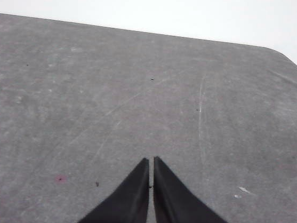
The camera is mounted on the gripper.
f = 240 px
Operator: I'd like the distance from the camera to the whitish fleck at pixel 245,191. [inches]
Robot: I'd estimate 10.3in.
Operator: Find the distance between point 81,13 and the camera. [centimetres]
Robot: The depth is 66.9cm.
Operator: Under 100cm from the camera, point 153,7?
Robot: Yes
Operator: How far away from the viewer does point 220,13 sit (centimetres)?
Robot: The depth is 66.8cm.
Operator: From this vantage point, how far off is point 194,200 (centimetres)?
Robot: The camera is 8.3cm from point 194,200.
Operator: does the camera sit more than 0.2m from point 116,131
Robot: Yes
